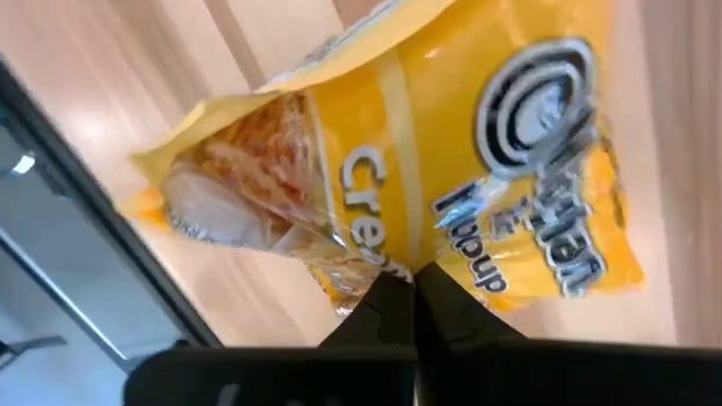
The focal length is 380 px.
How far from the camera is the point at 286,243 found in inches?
3.60

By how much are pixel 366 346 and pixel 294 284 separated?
0.138 meters

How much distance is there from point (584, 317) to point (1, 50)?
0.275 metres

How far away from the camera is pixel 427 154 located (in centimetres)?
7.9

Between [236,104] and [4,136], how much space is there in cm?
16.5

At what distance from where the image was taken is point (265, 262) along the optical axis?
0.188m

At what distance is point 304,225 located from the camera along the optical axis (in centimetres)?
8.8

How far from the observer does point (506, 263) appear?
0.313 ft

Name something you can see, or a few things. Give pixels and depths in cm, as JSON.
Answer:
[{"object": "yellow packet", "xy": [455, 194], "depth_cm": 8.3}]

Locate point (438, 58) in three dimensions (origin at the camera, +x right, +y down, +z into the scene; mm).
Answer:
(15, -28, 72)

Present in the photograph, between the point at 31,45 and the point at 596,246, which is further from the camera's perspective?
the point at 31,45

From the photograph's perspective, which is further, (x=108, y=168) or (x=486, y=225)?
(x=108, y=168)

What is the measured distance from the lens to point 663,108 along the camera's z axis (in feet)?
0.408

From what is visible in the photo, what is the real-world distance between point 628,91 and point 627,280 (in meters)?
0.064

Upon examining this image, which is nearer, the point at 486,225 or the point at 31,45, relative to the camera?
the point at 486,225

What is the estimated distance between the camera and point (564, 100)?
7.8 centimetres

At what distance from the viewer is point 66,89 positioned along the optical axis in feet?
0.520

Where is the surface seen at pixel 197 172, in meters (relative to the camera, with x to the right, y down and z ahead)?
(-0.037, -0.007, 0.086)
